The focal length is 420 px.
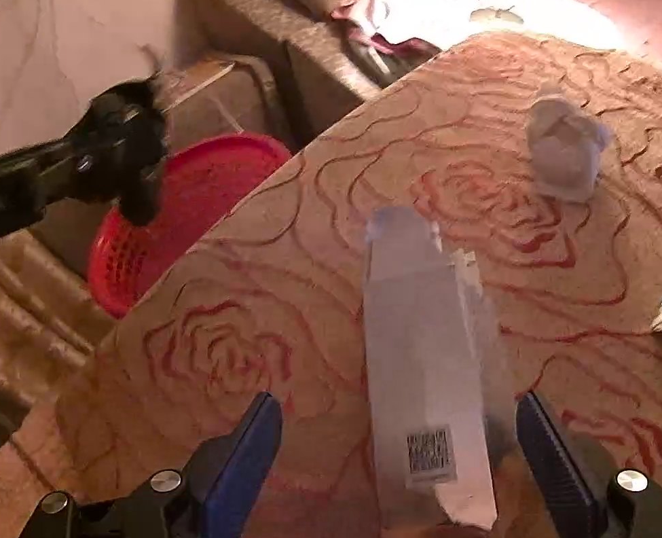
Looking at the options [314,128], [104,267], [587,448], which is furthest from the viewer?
[314,128]

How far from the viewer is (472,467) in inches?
3.55

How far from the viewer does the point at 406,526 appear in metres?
0.090

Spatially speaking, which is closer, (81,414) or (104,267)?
(81,414)

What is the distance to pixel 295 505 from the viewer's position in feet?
0.407

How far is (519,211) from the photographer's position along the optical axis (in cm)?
17.2

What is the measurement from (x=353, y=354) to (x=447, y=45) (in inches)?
27.02

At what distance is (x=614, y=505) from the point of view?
57mm

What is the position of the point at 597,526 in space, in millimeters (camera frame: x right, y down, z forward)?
(47, 47, 54)

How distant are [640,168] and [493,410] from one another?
0.164 m

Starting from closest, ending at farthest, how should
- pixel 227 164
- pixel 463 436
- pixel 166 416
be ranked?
pixel 463 436, pixel 166 416, pixel 227 164

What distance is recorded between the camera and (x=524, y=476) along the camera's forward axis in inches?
4.28

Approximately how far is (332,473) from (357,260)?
0.289ft

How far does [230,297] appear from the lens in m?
0.183

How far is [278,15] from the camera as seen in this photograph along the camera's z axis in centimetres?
83.5

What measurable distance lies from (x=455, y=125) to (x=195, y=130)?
29.89 inches

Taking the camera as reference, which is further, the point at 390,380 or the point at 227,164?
the point at 227,164

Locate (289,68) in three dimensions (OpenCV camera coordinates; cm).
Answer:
(-10.7, -44.9, 87.0)

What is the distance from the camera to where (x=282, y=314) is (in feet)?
0.562

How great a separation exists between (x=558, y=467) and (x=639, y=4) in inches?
45.56

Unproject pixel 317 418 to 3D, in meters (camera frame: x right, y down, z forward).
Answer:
(-0.006, 0.052, 0.141)

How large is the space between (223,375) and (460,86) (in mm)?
218

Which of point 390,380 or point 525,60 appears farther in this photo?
point 525,60
